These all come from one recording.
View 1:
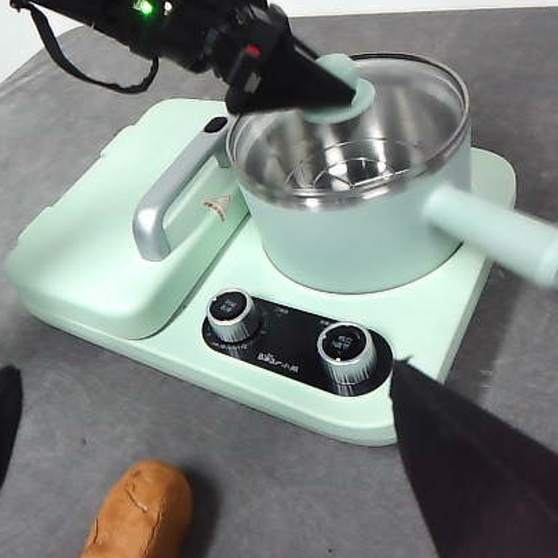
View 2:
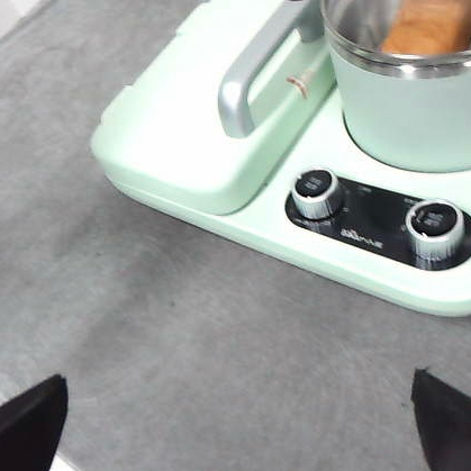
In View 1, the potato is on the left.
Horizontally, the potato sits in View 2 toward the right.
